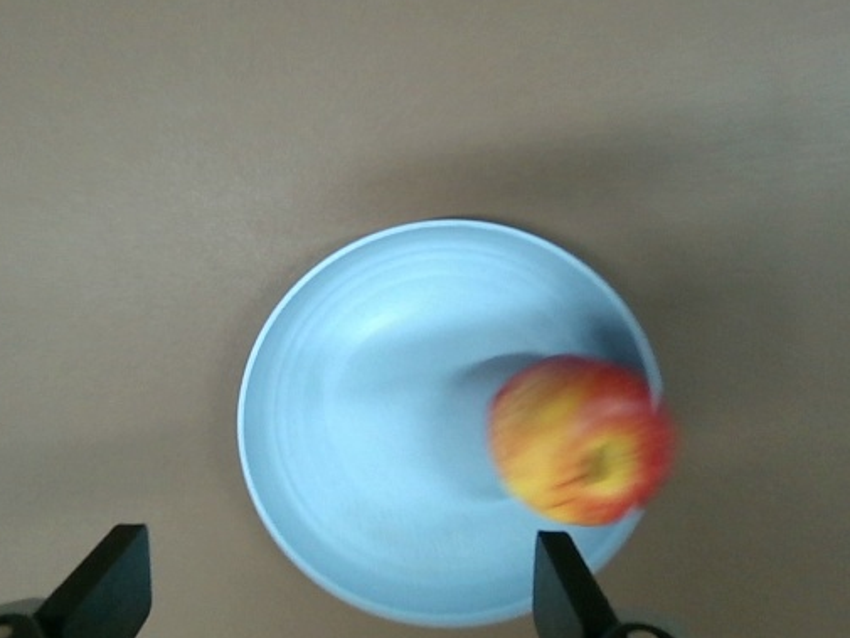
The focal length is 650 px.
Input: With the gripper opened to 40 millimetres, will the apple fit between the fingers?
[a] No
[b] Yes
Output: a
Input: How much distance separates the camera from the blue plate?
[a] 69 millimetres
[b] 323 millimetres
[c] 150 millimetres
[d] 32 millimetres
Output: b
